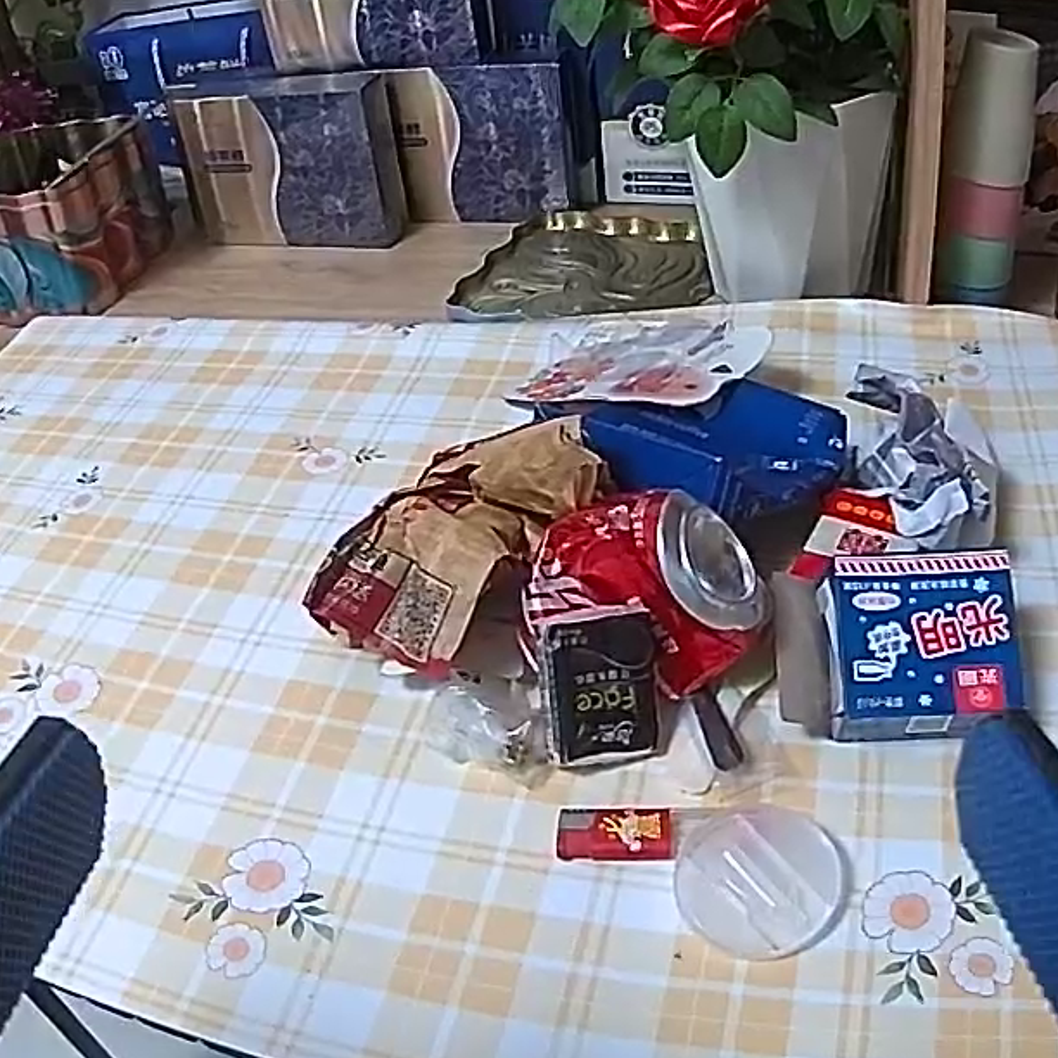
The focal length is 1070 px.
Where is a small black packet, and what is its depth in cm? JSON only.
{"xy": [602, 701], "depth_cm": 44.9}
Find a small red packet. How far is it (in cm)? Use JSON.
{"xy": [616, 834], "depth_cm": 41.7}
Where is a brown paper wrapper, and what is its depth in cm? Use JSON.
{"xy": [438, 545], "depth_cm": 47.9}
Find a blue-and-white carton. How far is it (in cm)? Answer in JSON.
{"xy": [922, 649], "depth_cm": 43.6}
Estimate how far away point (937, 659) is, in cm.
43.1
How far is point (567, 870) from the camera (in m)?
0.414
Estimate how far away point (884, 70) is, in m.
0.692
